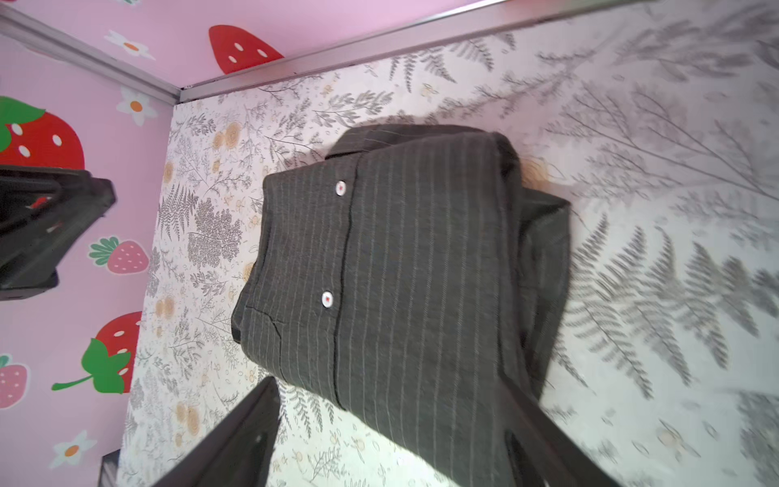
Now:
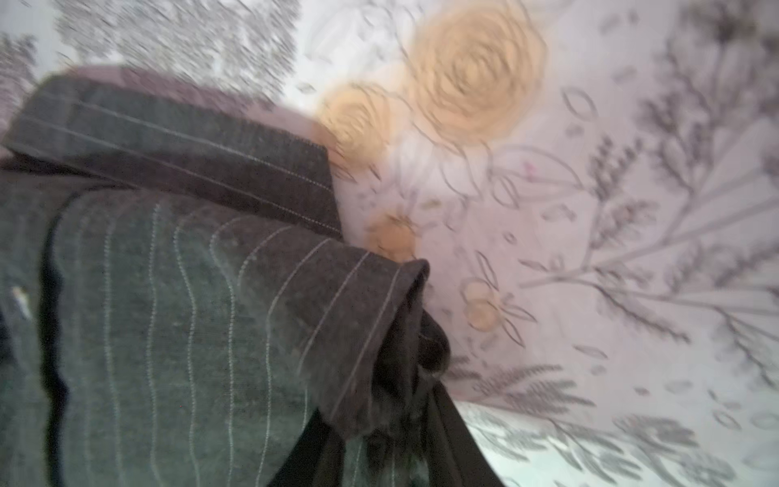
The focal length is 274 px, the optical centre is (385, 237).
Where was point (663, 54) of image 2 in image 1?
out of view
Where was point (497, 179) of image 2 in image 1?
out of view
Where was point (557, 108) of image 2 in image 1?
out of view
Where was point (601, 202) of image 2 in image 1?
out of view
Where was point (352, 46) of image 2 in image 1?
out of view
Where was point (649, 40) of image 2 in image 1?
out of view
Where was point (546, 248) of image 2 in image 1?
out of view
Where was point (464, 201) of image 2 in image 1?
out of view
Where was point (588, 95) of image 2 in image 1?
out of view
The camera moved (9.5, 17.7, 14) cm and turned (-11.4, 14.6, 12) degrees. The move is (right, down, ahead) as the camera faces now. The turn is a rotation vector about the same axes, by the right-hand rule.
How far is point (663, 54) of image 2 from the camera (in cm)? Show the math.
Match in image 1: out of view, so can't triangulate
Estimated depth ≈ 6.9 cm
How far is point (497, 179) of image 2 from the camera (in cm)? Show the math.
Match in image 1: out of view, so can't triangulate
Estimated depth ≈ 8.5 cm
